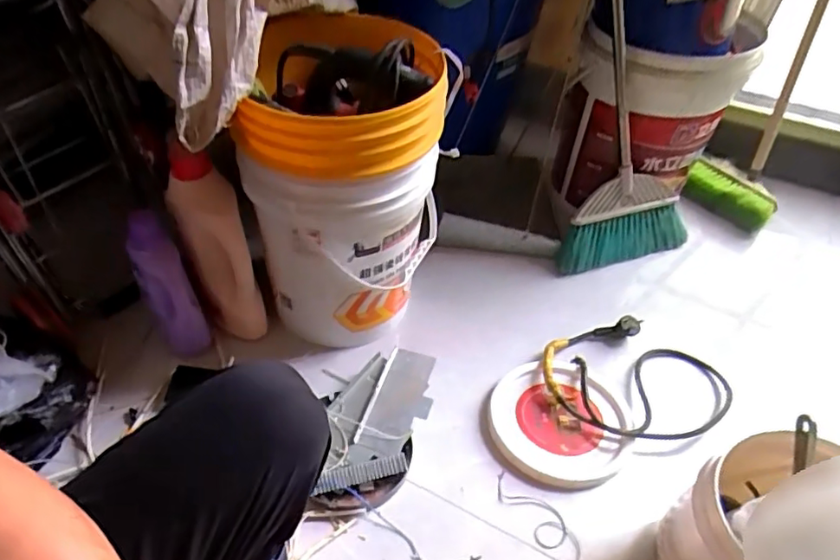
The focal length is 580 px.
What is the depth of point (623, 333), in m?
0.943
